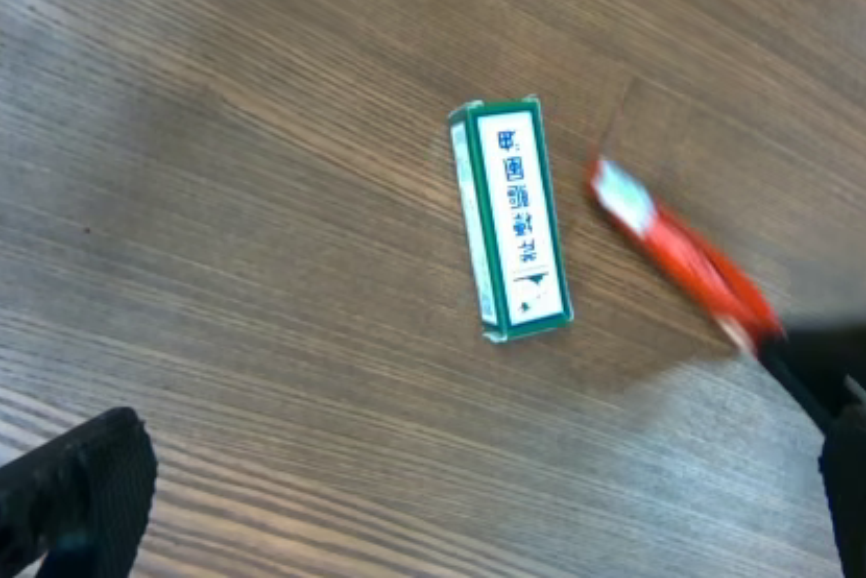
The lateral shift required before the jaws line up with the white printed label seen at x=512, y=153 is 0.8 centimeters right.
Measured along the approach axis, the fingertips are short of the white printed label seen at x=512, y=153 by 18.3 centimeters.
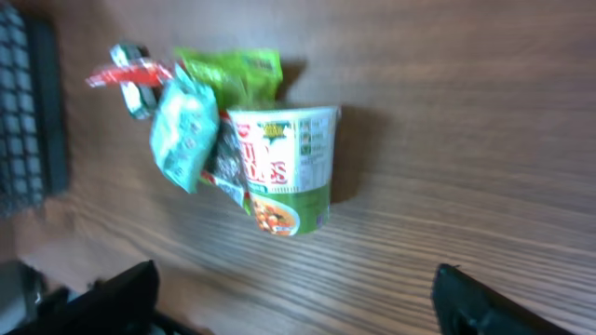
The lateral shift required before the jaws line up with the pale green packet seen at x=187, y=117 is 11.6 centimeters left.
Measured along the approach axis, the fingertips are short of the pale green packet seen at x=187, y=117 by 24.0 centimeters.
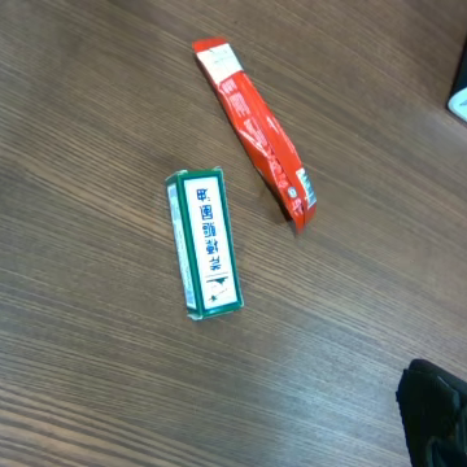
The lateral shift required before the jaws line up with the green packet seen at x=196, y=192 is 0.2 centimeters right.
Measured along the approach axis, the fingertips are short of the green packet seen at x=196, y=192 by 18.4 centimeters.
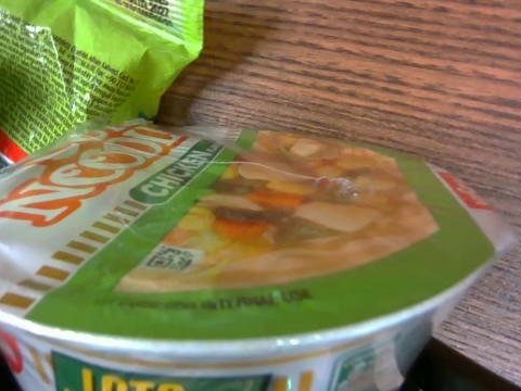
The lateral shift required before the jaws line up with the green packet seen at x=58, y=63 is 4.6 centimeters left.
Measured along the approach axis, the fingertips are short of the green packet seen at x=58, y=63 by 3.9 centimeters.
